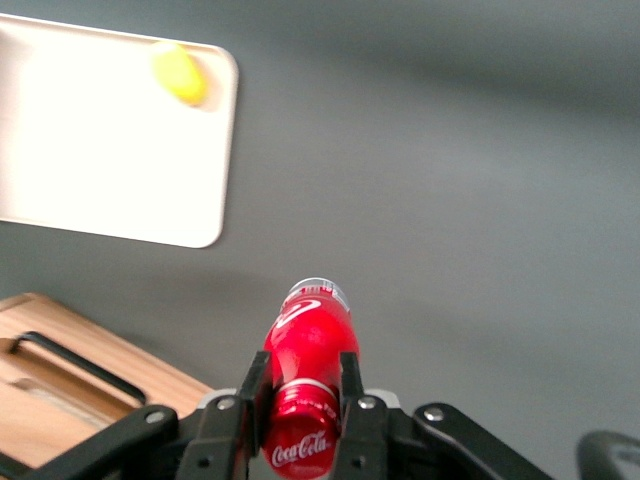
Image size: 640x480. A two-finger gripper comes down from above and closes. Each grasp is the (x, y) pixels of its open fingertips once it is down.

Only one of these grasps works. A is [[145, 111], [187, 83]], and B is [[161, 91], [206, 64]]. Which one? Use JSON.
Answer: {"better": "B", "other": "finger_hits_object"}

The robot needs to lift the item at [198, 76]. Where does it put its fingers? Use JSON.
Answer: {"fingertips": [[161, 92], [207, 65]]}

